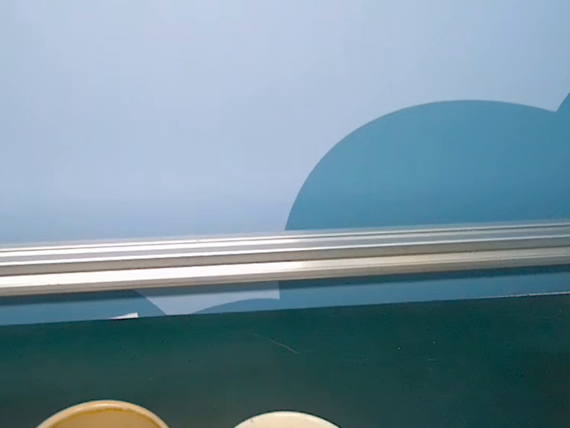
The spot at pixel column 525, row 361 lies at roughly 47.0 cm from the camera.
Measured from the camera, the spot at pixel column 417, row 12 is 41.3 cm away.
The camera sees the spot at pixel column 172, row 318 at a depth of 45.8 cm.
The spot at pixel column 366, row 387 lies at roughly 42.0 cm from the camera.
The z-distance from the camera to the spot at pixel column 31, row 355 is 40.3 cm.
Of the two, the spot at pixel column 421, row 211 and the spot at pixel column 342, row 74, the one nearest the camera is the spot at pixel column 342, row 74.
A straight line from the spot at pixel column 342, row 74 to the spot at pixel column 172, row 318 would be 24.5 cm long.
